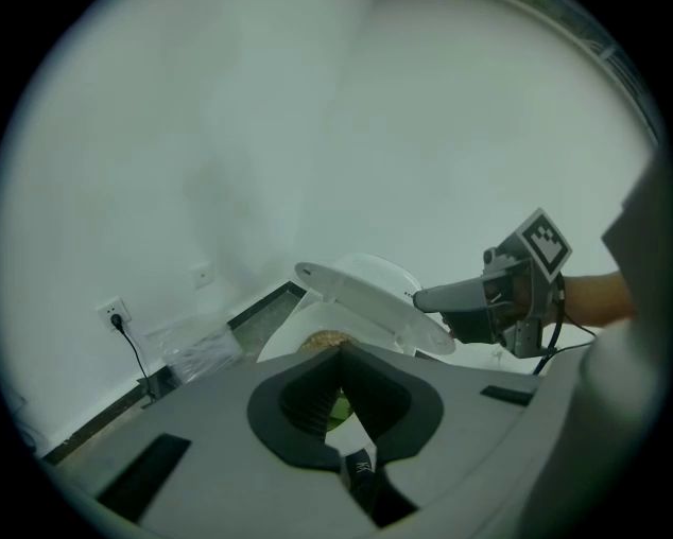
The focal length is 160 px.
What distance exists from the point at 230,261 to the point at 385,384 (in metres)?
0.69

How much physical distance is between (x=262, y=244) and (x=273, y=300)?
0.41 meters

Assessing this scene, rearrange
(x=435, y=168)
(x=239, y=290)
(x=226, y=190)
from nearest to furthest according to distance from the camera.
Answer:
1. (x=226, y=190)
2. (x=435, y=168)
3. (x=239, y=290)

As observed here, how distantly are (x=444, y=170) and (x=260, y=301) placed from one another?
1.12 m

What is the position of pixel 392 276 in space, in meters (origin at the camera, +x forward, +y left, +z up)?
(0.486, -0.175, -0.022)

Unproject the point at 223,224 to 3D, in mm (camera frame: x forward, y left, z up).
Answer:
(486, 399, 160)

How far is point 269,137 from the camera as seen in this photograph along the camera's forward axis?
46.1 cm

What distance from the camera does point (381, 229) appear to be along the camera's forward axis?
719mm

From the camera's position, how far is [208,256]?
1.571 feet

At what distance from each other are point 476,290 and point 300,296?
1036mm

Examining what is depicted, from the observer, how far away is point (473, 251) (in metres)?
0.58

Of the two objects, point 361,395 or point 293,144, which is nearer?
point 361,395

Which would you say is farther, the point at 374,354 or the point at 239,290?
the point at 239,290

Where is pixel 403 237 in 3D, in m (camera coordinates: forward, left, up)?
(0.693, -0.309, 0.149)

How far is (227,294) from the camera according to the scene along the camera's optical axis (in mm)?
623

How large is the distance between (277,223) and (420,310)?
0.74 metres

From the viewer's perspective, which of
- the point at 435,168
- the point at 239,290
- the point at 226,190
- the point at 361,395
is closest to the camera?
the point at 361,395

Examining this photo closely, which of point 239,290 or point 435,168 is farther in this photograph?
point 239,290

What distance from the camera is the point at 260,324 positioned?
31.87 inches

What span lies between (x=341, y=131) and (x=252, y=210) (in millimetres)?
561

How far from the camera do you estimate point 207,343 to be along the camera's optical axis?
513 mm

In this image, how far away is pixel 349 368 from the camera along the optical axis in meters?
0.09

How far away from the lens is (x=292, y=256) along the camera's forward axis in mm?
964
